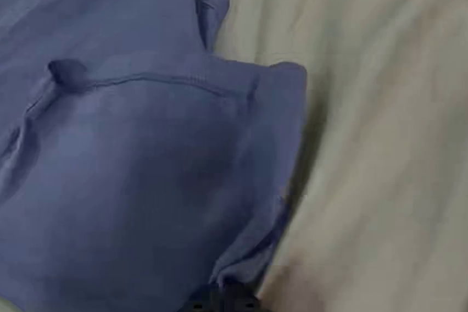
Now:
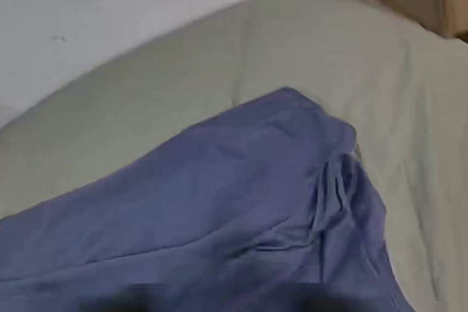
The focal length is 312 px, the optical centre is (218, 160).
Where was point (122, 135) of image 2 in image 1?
out of view
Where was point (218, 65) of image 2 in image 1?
out of view
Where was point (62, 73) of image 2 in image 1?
out of view
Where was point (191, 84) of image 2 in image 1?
out of view
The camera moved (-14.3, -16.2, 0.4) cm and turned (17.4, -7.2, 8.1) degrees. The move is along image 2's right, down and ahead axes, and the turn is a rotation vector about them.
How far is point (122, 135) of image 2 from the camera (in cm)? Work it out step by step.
Same point in image 1: out of view, so can't triangulate
Depth by eye ≈ 58.3 cm
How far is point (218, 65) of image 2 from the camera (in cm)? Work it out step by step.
Same point in image 1: out of view, so can't triangulate
Depth by eye ≈ 63.2 cm
